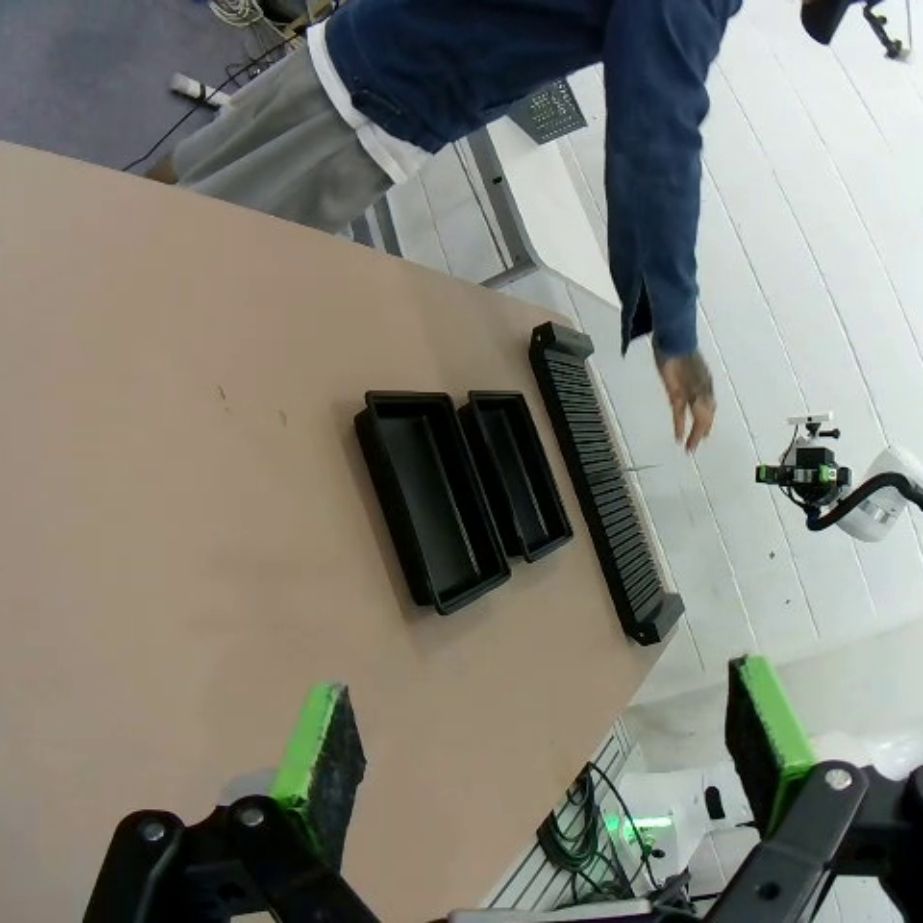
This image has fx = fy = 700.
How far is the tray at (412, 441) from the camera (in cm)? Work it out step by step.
Real span ≈ 18.9 cm
Opposite edges: (395, 393), (468, 602)
Span in the image = √((468 - 395)² + (602 - 393)²) = 221 px
Distance from the camera = focal length × real span / span in the image = 700 × 18.9 / 221 = 59.9 cm
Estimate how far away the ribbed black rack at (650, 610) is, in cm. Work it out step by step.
Real span ≈ 47.8 cm
Opposite edges: (550, 324), (661, 639)
Span in the image = √((661 - 550)² + (639 - 324)²) = 334 px
Distance from the camera = focal length × real span / span in the image = 700 × 47.8 / 334 = 100.2 cm
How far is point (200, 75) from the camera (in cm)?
171.3
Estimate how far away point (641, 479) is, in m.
2.202
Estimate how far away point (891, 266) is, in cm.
188.8
